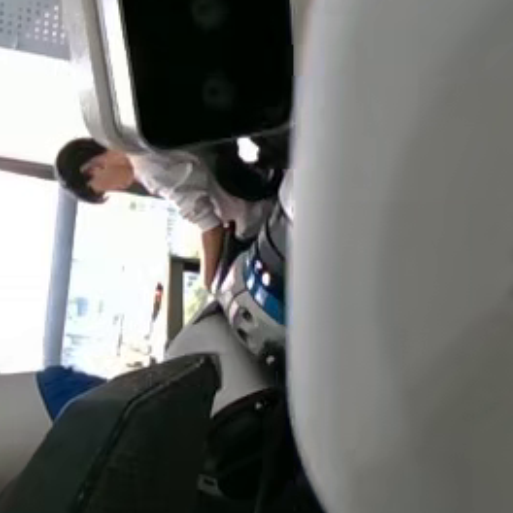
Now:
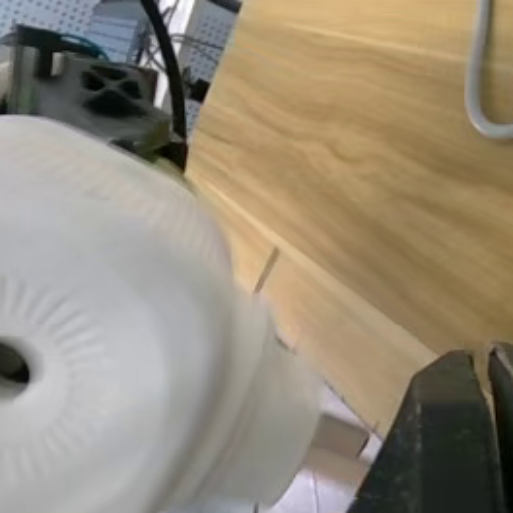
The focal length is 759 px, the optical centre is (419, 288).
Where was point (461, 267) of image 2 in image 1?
out of view
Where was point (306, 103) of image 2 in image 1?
out of view
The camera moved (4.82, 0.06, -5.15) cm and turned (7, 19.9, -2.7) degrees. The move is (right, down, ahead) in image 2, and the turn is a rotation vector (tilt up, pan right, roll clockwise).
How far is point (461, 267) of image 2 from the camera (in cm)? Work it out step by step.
In image 1: out of view, so can't triangulate
Depth by eye ≈ 38.9 cm
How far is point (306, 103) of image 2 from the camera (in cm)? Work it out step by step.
In image 1: out of view, so can't triangulate
Depth by eye ≈ 57.4 cm
